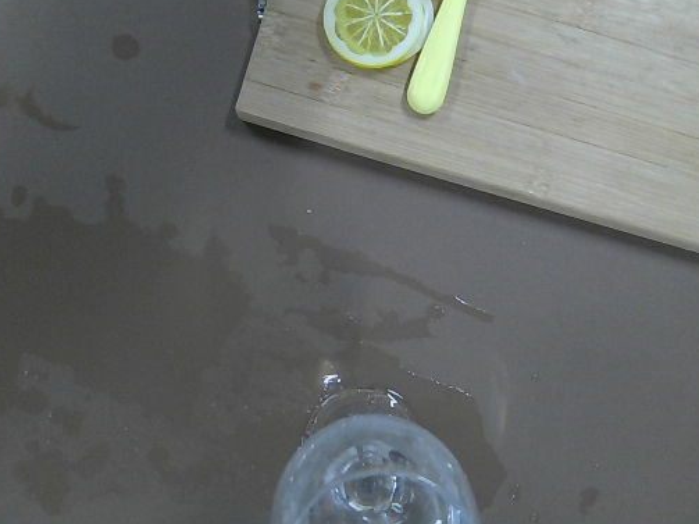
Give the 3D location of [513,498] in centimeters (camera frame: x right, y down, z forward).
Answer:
(9.9, 14.2, 38.1)

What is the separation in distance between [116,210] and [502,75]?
0.247m

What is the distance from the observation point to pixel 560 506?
14.99 inches

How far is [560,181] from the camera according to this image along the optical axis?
38.3 centimetres

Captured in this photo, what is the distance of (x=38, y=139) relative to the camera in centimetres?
39.6

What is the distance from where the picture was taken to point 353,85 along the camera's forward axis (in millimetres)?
385

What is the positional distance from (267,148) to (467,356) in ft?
0.580

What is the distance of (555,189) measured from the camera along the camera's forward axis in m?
0.382

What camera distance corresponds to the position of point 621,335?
1.283ft

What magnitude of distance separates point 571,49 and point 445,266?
0.152 metres

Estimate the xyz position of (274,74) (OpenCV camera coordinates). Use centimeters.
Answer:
(-4.4, -11.1, 38.5)

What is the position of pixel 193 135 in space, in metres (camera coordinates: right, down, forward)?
(-0.095, -0.077, 0.398)

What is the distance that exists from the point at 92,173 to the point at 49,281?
0.230 ft

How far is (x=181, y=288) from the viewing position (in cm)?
38.9

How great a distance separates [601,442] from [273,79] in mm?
294

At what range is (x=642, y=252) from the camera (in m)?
0.396

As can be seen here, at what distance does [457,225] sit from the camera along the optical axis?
395 mm

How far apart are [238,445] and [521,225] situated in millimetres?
218
